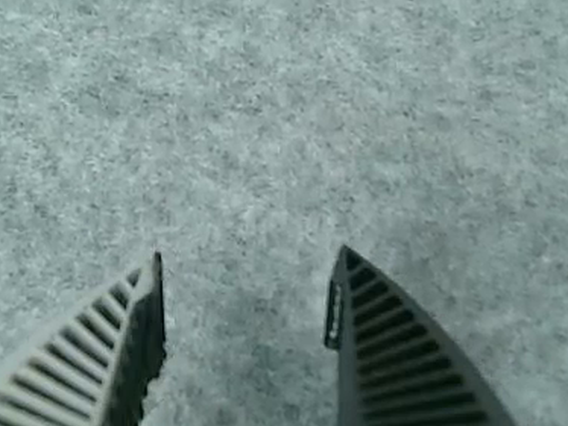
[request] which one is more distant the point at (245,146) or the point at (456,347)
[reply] point at (245,146)
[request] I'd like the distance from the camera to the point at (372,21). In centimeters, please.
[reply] 20.3
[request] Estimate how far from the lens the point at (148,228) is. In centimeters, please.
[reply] 16.8
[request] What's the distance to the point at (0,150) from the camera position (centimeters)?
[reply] 16.6
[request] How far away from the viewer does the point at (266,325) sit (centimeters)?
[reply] 16.9
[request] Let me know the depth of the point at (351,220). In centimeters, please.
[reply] 18.1
